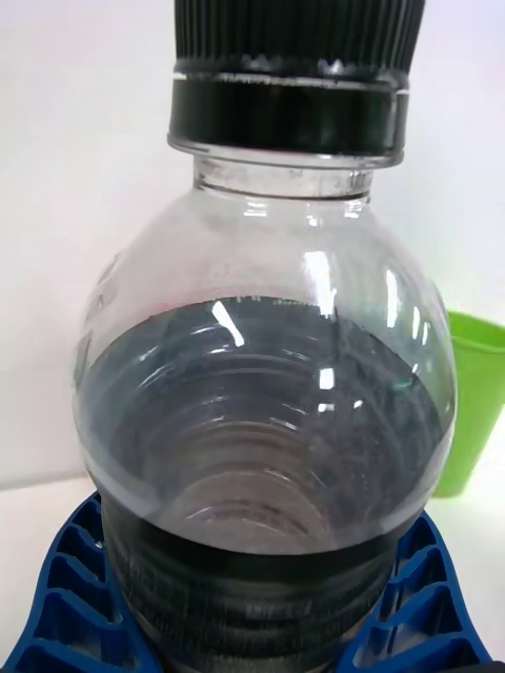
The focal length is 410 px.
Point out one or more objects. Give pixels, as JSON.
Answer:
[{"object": "bottle", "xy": [267, 422]}]

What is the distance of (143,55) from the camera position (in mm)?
354

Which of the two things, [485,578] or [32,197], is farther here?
[485,578]

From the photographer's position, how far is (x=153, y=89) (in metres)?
0.368

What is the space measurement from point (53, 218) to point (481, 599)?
0.559 metres

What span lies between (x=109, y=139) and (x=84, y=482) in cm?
36.9

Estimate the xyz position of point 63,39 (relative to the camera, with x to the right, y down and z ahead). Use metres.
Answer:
(-0.149, -0.238, 0.326)

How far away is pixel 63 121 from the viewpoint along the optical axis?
0.348m

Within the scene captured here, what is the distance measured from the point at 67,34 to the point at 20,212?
148 millimetres

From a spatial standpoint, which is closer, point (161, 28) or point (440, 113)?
point (161, 28)

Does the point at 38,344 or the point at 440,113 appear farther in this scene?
the point at 440,113

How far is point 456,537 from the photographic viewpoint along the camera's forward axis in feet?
1.620

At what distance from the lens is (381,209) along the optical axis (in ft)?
1.700

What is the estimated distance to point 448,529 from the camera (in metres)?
0.505

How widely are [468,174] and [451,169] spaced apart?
3.4 centimetres

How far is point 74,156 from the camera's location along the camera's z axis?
361mm

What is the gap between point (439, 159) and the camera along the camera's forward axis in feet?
1.726

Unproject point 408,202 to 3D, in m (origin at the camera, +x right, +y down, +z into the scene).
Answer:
(0.204, -0.176, 0.532)
